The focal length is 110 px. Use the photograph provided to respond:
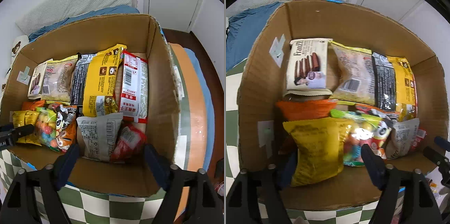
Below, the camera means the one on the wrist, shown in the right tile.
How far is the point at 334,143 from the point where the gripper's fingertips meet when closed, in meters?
0.022

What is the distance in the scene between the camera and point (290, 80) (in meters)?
0.137

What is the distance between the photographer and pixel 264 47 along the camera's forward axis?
0.080 meters

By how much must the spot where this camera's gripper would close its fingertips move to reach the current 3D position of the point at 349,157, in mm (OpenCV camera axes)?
(29, 29, 22)

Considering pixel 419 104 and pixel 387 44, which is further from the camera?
pixel 419 104

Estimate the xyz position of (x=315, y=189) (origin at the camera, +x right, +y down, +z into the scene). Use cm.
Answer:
(-2.4, 8.8, 9.6)

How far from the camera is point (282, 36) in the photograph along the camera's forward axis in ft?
0.369

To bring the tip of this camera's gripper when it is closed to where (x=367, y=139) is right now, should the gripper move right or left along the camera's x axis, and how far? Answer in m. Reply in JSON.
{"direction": "right", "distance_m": 0.055}

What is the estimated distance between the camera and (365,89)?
15.9 centimetres

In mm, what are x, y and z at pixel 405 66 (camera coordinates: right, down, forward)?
(153, -105, 189)

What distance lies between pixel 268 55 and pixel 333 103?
10.5 centimetres

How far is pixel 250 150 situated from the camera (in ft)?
0.223

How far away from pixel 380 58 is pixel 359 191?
0.228m

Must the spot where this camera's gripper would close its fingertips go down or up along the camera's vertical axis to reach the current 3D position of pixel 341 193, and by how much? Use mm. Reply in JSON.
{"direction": "down", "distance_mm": 48}

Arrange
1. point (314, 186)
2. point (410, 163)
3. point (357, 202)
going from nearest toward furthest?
point (357, 202)
point (314, 186)
point (410, 163)

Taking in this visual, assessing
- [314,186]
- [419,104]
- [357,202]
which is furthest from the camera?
[419,104]

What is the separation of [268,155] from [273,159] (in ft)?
0.056

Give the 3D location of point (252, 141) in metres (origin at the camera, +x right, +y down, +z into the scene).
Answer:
(-0.080, 0.027, 0.074)

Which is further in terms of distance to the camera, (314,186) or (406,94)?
(406,94)

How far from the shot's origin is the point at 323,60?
14.9 cm

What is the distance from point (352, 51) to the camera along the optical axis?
0.167m

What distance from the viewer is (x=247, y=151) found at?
0.062m

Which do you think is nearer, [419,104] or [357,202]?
[357,202]

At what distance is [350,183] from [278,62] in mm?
191

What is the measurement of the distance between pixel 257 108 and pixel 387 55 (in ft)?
0.860

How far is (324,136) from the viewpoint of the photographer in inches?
4.12

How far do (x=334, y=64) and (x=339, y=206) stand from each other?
19.4cm
